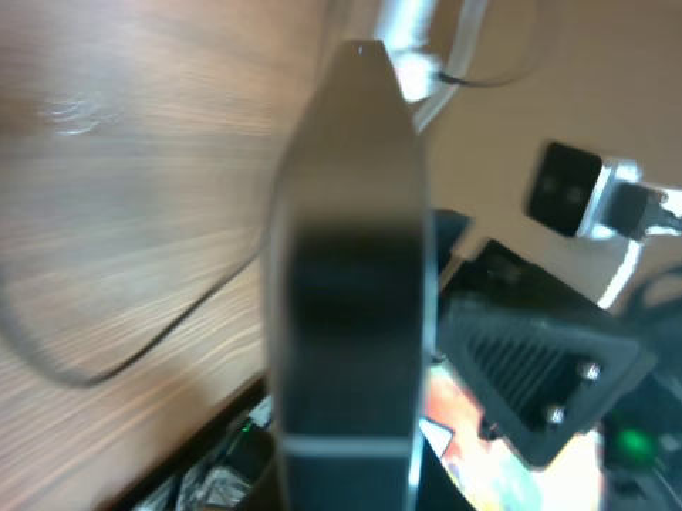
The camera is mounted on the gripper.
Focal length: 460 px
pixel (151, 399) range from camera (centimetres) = 39.0
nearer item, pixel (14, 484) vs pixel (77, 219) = pixel (77, 219)
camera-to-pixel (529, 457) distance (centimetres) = 16.8
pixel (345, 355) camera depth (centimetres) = 4.9
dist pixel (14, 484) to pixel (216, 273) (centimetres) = 18.9
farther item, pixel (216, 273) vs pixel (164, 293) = pixel (216, 273)
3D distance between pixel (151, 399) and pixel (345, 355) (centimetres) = 39.1
